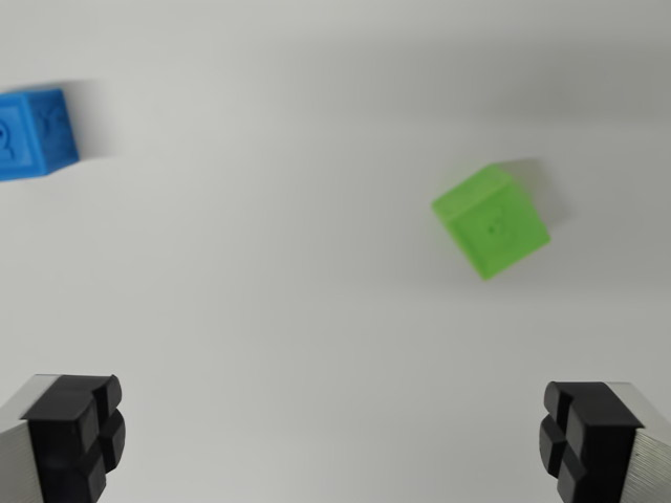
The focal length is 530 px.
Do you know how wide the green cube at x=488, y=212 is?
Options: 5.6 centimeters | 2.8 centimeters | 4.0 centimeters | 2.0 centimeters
5.6 centimeters
